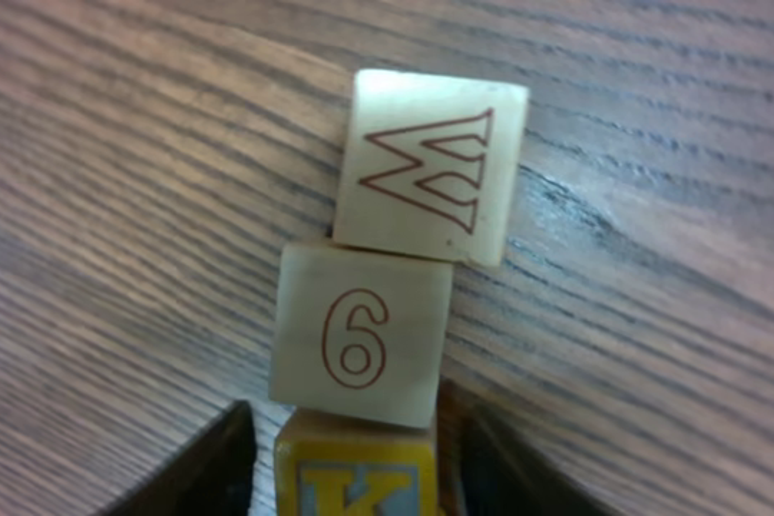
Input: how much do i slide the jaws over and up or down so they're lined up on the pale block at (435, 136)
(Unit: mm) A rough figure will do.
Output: 13 right and 57 up
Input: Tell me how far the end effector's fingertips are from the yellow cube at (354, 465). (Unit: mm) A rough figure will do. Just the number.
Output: 15
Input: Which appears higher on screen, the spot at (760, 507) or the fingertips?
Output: the fingertips
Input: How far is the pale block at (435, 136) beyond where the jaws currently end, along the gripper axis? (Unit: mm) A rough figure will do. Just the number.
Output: 7
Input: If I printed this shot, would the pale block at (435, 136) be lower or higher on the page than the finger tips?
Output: higher
